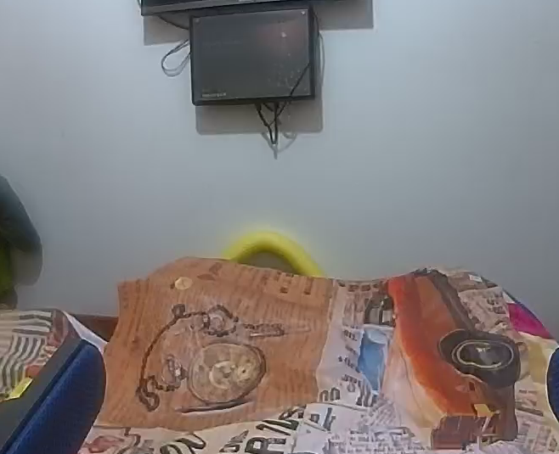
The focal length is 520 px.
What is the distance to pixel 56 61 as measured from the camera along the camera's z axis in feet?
5.636

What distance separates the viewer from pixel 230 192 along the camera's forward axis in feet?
5.665

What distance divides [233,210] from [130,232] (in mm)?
391

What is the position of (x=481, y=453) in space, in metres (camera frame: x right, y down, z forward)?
(0.207, 0.241, 0.486)

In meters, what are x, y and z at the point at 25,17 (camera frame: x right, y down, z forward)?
(-0.976, -0.771, 1.702)

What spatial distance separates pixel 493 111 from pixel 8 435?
167.0 cm

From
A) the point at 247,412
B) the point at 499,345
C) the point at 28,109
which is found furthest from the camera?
the point at 28,109

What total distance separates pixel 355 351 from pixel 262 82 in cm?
97.8

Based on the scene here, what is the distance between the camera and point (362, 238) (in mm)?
1697

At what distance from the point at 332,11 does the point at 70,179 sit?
1.084m

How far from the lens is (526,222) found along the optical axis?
1.597 meters

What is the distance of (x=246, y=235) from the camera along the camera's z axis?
1.752 meters

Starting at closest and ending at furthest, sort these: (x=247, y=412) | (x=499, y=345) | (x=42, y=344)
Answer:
(x=247, y=412) < (x=499, y=345) < (x=42, y=344)

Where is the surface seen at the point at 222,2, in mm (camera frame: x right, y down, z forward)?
(-187, -691, 1519)

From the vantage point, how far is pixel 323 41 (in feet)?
5.137

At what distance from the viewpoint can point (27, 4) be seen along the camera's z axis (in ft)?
5.547

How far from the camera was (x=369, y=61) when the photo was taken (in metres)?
1.559

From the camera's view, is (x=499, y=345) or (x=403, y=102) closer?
(x=499, y=345)

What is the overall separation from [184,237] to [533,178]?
1.183 meters

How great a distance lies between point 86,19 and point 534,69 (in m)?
1.533

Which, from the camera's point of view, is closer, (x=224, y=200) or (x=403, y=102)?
(x=403, y=102)

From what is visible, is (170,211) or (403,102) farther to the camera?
(170,211)

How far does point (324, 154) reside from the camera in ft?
5.412
